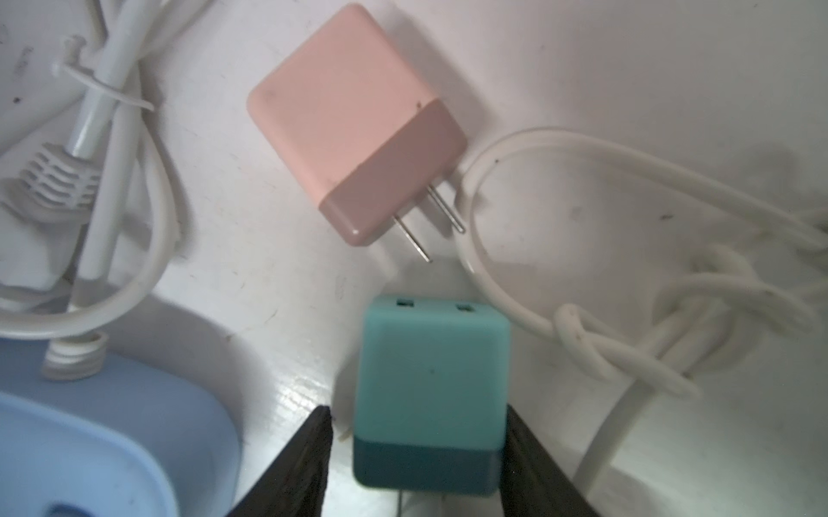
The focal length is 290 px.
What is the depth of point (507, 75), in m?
0.095
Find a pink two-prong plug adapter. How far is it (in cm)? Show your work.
Location: (360, 128)
Endpoints: (310, 197), (435, 94)
Size in the image = sqrt((435 - 310)^2 + (197 - 94)^2) = 162 px
True size ≈ 3.9 cm
Depth = focal length * true size / size in the image = 290 * 3.9 / 162 = 7.0 cm
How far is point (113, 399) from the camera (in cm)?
8.1
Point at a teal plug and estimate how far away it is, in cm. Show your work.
Location: (432, 384)
Endpoints: (357, 390), (507, 400)
Size in the image = sqrt((507 - 357)^2 + (400 - 390)^2) = 150 px
True size ≈ 3.9 cm
Depth = focal length * true size / size in the image = 290 * 3.9 / 150 = 7.5 cm
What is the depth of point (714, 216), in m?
0.099
